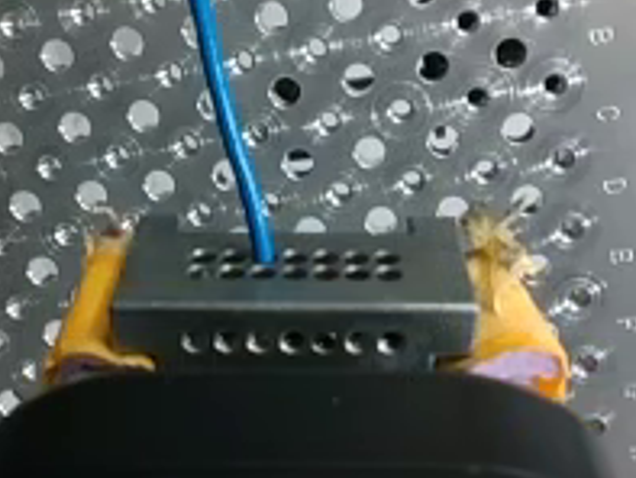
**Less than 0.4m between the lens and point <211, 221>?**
Yes.

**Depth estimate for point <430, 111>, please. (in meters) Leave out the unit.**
0.281

